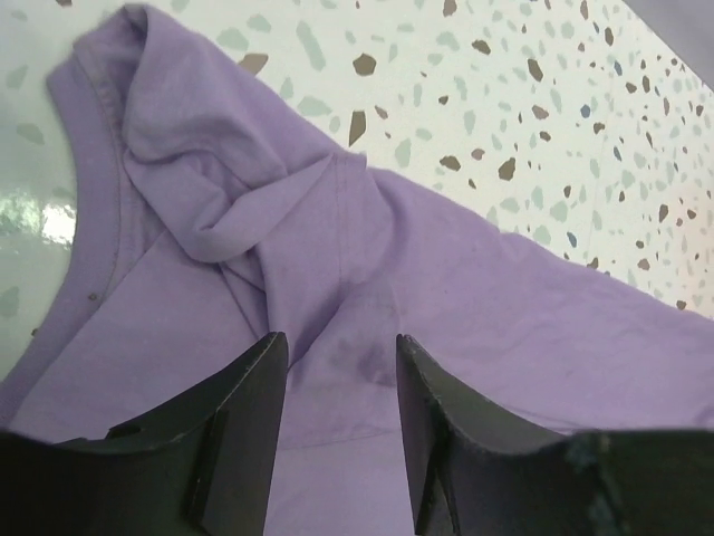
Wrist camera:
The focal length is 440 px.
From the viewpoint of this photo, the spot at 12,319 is 19.2cm away.
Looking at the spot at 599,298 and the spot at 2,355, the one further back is the spot at 599,298.
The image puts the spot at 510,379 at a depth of 33.0cm.
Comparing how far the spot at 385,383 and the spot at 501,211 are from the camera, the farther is the spot at 501,211.
